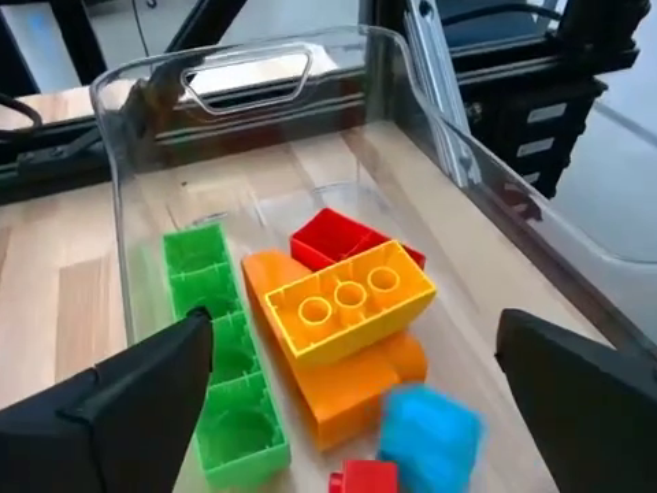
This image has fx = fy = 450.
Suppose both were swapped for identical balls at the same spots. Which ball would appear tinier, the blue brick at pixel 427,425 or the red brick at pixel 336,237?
the red brick

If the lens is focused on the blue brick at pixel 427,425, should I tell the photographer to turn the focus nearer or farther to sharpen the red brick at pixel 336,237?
farther

